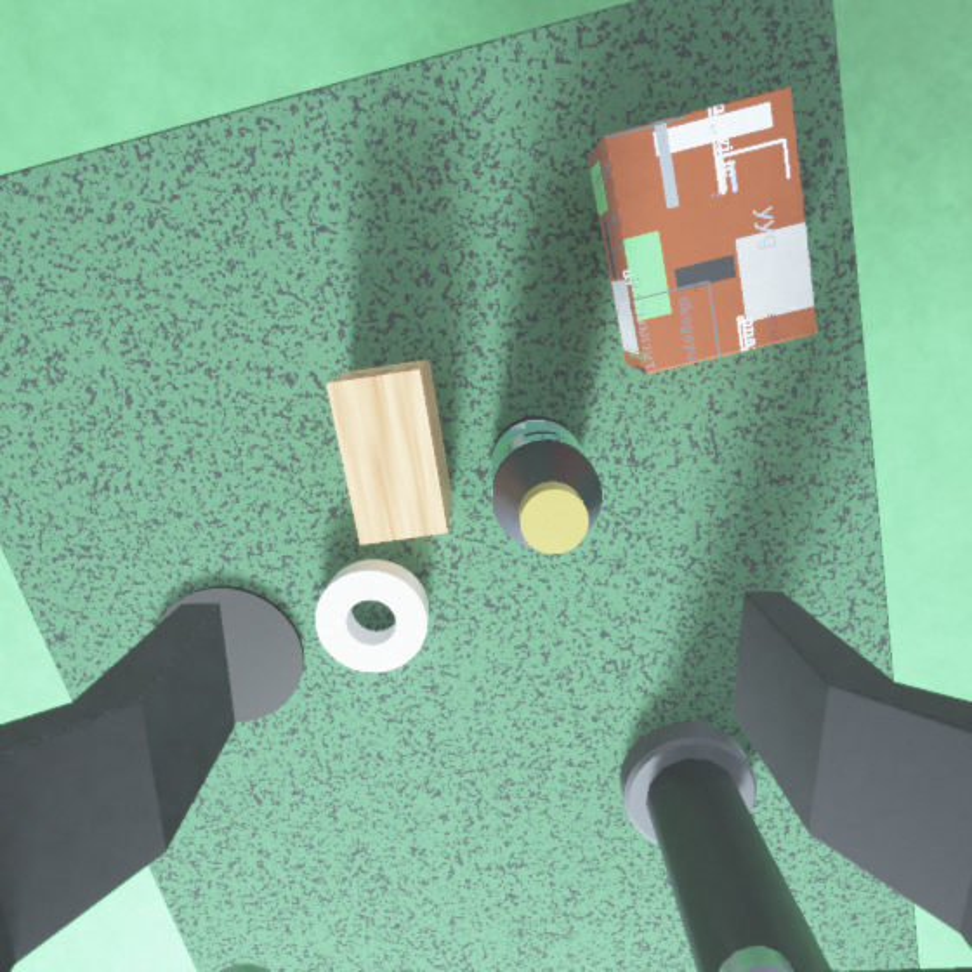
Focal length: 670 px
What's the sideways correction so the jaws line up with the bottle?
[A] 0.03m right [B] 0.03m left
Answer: A
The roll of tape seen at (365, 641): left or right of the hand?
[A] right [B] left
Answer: B
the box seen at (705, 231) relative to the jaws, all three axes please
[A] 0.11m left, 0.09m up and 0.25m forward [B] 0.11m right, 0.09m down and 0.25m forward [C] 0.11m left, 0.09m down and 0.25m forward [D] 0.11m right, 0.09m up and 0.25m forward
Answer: D
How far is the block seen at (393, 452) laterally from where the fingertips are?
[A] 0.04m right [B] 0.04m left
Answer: B
